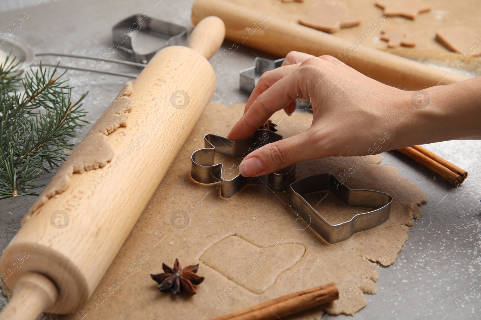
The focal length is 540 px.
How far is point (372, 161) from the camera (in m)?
0.42
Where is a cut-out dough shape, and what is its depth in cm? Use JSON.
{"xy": [252, 261], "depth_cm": 33.3}
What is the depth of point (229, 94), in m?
0.51
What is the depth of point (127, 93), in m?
0.38
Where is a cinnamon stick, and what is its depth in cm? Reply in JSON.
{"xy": [436, 164], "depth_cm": 41.2}
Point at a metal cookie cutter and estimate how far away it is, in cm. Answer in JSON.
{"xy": [346, 198], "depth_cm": 37.1}
